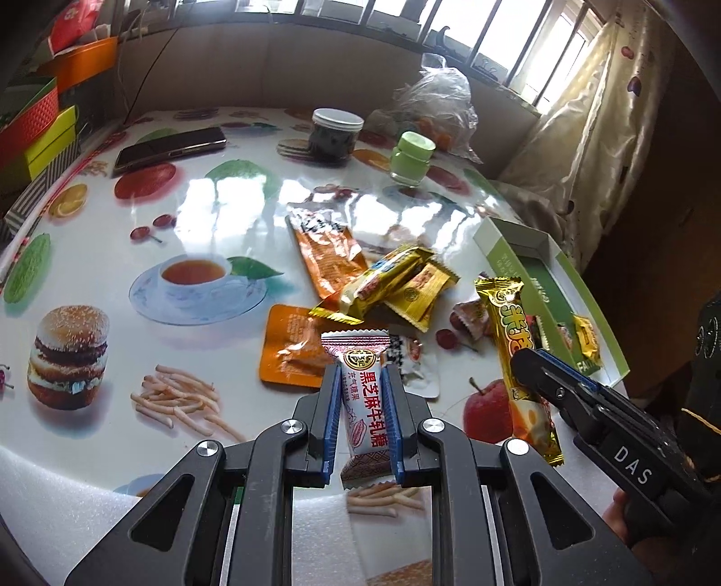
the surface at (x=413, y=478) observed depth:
7 cm
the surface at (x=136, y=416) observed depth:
11 cm
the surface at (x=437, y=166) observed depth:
45 cm
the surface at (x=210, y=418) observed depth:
13 cm
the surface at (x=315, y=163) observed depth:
32 cm
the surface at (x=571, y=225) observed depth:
55 cm
